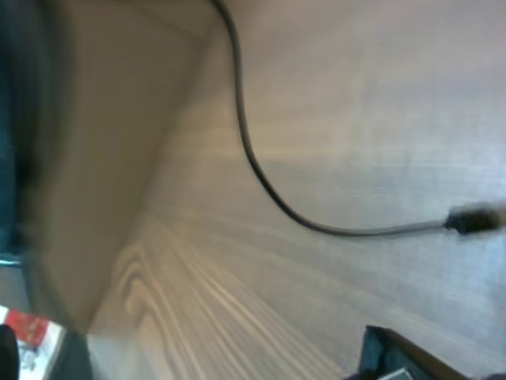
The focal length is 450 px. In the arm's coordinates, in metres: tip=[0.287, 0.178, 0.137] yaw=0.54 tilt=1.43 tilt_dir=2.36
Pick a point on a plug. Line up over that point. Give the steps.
Plug: at (471, 223)
Spot straight below the gripper: right of the picture
Gap right in the picture ≈ 0.004 m
Gap up in the picture ≈ 0.105 m
Picture right, in the arm's axes = (cos(yaw), sin(yaw)) = (cos(0.54), sin(0.54)) = (0.858, 0.514)
Picture up, in the arm's axes = (-sin(yaw), cos(yaw)) = (-0.514, 0.858)
Move = gap right × picture right + gap up × picture up = 0.004 × (0.858, 0.514) + 0.105 × (-0.514, 0.858) = (-0.051, 0.092) m
Target = tip + move = (0.287, 0.178) + (-0.051, 0.092) = (0.236, 0.270) m
Distance to move = √((-0.051)² + 0.092²) = 0.105 m
Lined up to begin with (within 0.02 m)? 0.105 ≥ 0.02, so no
